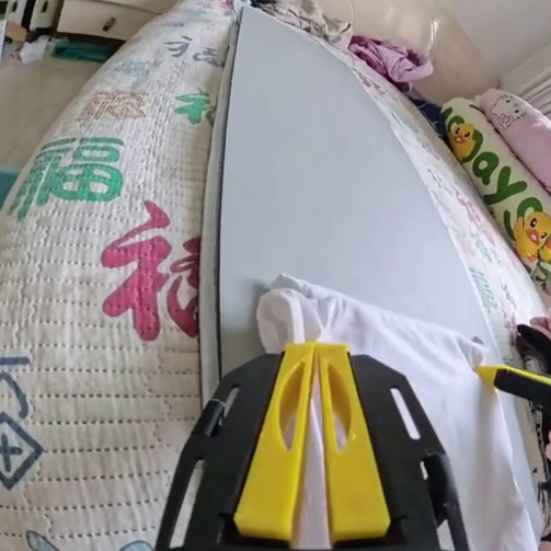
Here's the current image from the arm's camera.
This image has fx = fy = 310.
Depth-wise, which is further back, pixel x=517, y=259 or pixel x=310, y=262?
pixel x=517, y=259

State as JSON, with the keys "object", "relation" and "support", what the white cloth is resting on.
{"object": "white cloth", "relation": "on", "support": "grey board"}

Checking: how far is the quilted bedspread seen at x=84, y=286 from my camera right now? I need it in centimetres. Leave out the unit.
21.5

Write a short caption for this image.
Yellow-fingered gripper handling white cloth on a bed

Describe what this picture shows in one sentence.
A gripper with yellow fingers holds a white cloth over a grey board lying on a quilted bedspread printed with colourful Chinese characters, with pillows along the right side.

